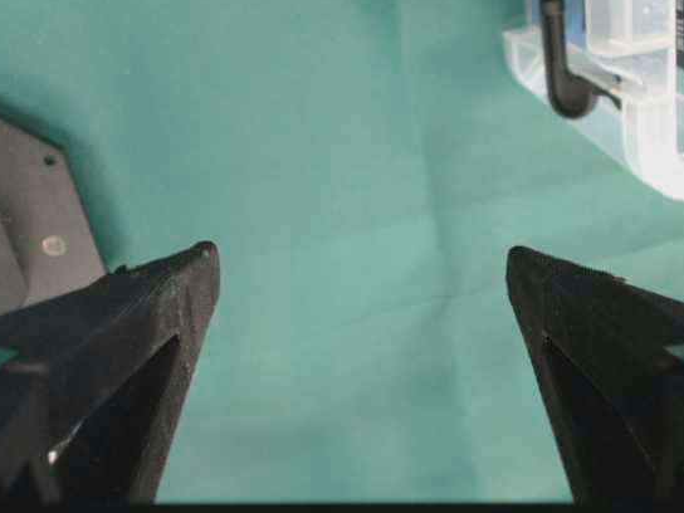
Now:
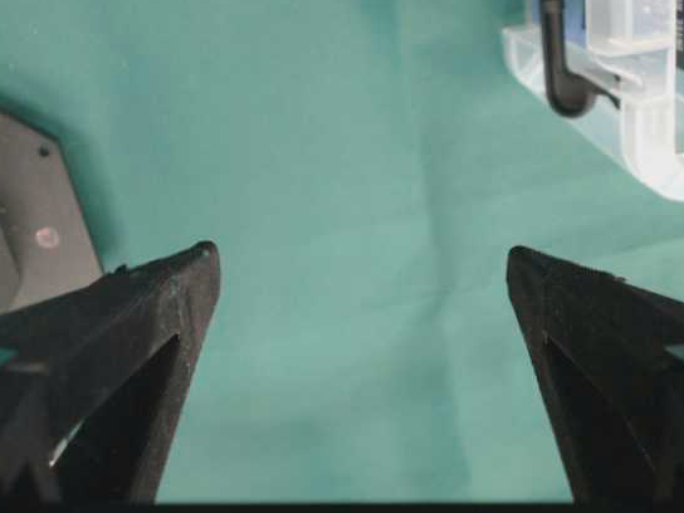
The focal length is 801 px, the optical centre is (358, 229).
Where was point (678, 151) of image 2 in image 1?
[680, 150]
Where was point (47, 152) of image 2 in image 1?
[52, 161]
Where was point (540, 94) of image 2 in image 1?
[541, 96]
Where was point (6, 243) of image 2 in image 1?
[13, 251]
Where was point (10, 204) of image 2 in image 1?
[16, 212]
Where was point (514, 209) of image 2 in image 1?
[519, 210]
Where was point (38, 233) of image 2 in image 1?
[44, 241]
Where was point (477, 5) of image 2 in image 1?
[478, 8]
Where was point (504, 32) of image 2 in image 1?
[505, 34]
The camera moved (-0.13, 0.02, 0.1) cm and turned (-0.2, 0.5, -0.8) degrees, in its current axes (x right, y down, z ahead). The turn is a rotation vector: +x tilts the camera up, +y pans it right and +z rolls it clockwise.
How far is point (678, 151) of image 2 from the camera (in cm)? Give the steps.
Same point in image 1: (680, 150)
Lens distortion: small
Without the rotation = (680, 150) rotated by (0.2, -0.5, 0.8) degrees = (673, 152)
Parallax in x = 673 - 678 = -5 px, too small to triangulate
Depth by eye: about 31.1 cm
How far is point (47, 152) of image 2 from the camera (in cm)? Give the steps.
Same point in image 1: (52, 161)
Lens distortion: small
Without the rotation = (52, 161) rotated by (0.2, -0.5, 0.8) degrees = (45, 154)
Parallax in x = 45 - 47 = -2 px, too small to triangulate
Depth by eye: about 39.9 cm
